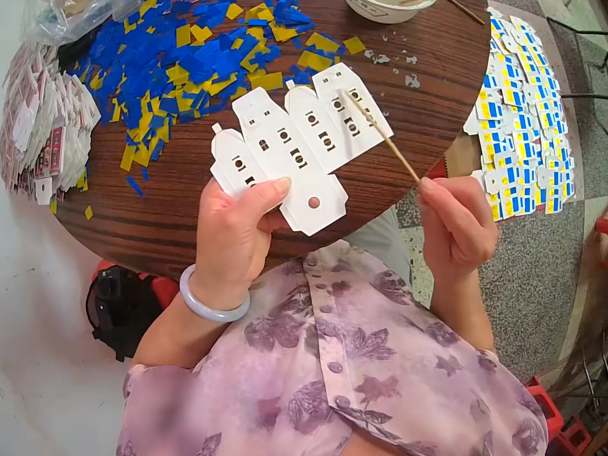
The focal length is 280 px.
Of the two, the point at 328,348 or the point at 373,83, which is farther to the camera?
the point at 373,83

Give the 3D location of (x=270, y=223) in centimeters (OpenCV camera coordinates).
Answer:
(-3.3, -0.5, 27.1)

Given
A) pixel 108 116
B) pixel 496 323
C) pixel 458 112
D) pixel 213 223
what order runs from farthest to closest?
pixel 496 323 > pixel 108 116 > pixel 458 112 > pixel 213 223

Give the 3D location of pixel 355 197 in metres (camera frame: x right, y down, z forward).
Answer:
(0.056, -0.032, 0.292)

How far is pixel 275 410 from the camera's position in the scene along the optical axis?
181 mm

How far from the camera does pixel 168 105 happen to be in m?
0.291

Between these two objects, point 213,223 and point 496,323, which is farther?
point 496,323

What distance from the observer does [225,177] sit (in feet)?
0.731

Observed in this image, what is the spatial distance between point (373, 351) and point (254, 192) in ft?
0.601

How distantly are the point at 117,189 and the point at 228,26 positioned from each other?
0.264 metres

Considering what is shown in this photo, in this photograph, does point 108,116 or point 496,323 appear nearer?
point 108,116

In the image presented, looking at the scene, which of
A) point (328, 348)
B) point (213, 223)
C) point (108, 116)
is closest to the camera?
point (213, 223)

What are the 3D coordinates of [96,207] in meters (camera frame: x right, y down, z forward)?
(-0.311, -0.028, 0.325)

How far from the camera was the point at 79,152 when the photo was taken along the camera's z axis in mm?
279

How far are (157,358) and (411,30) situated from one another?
497mm

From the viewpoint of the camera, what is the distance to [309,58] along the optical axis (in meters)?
0.272

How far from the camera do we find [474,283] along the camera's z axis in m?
0.268

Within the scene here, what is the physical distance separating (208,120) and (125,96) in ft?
0.493

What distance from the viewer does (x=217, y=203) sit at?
221 mm

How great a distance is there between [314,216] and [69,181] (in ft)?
1.194

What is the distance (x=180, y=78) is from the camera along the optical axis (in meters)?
0.283

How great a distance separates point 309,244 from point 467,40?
336 mm

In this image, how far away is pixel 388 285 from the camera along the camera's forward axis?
40.8 cm
